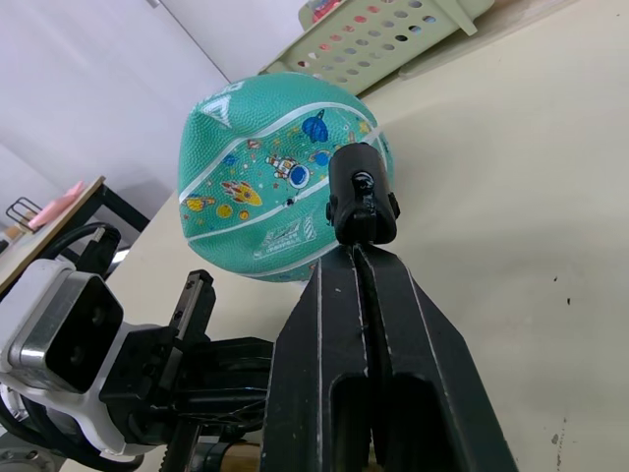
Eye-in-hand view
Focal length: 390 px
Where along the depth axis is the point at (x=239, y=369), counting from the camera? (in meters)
0.18
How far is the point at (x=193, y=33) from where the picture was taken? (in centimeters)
91
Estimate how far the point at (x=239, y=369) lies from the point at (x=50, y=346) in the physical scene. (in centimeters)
8
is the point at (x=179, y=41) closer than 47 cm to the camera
nope
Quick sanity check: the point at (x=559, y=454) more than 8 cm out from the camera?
yep
